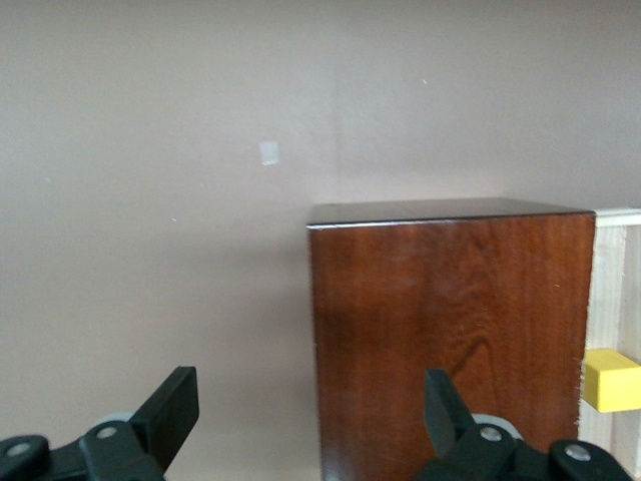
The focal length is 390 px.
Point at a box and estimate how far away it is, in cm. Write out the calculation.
Location: (451, 331)
Edges: (316, 348), (584, 341)
Size in the image = √((584 - 316)² + (348 - 341)²) = 268 px
Real size ≈ 25.1 cm
Distance from the camera = focal length × real size / size in the image = 390 × 25.1 / 268 = 36.5 cm
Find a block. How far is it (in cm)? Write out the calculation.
Location: (610, 379)
Edges: (611, 349), (611, 412)
Size in the image = 412 - 349 = 63 px
Real size ≈ 7.2 cm
Distance from the camera = focal length × real size / size in the image = 390 × 7.2 / 63 = 44.6 cm
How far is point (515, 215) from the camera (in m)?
0.339
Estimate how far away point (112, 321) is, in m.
0.580
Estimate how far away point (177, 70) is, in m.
0.515
